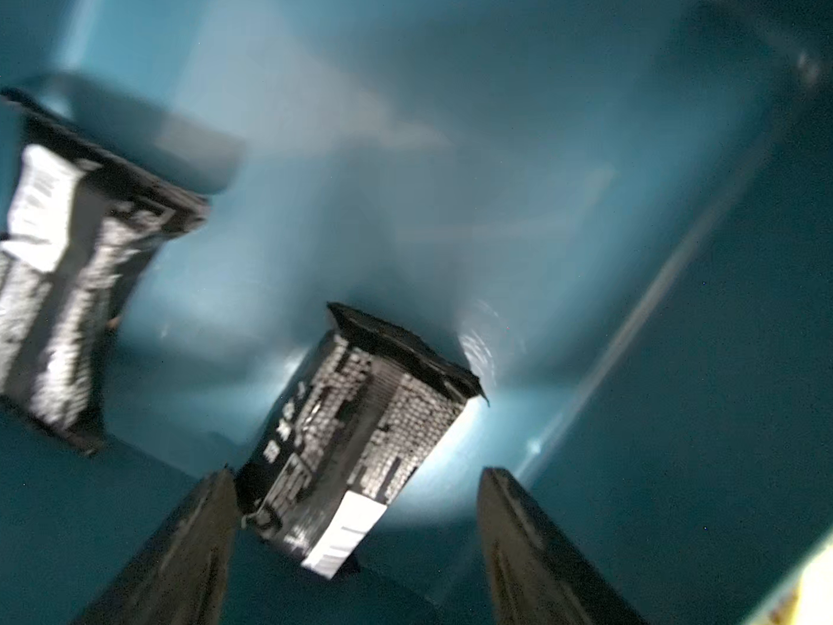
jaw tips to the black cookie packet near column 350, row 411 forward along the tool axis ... 0.8 inches
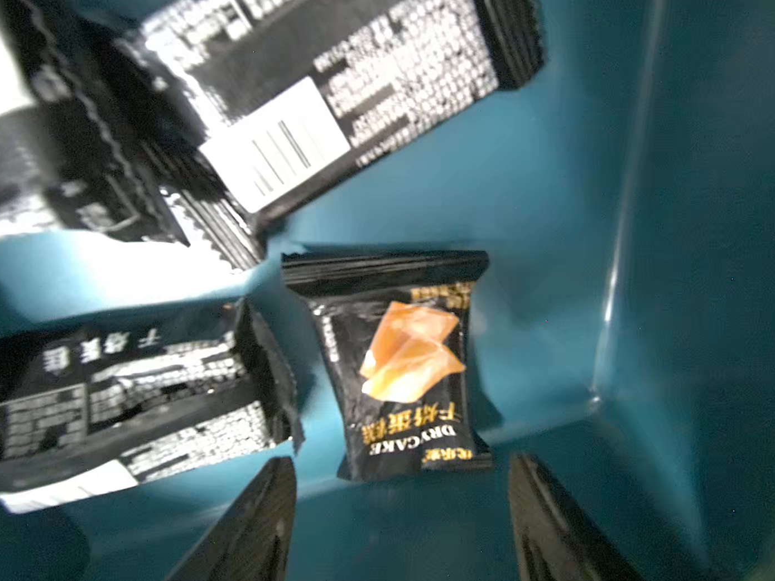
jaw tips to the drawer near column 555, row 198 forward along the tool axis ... 1.9 inches
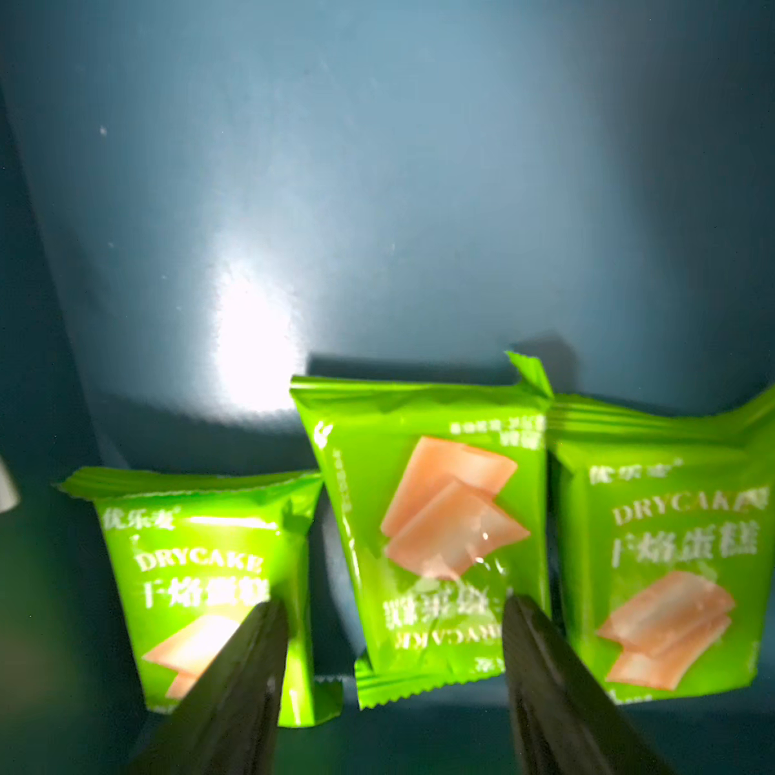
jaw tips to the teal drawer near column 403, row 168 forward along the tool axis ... 1.3 inches
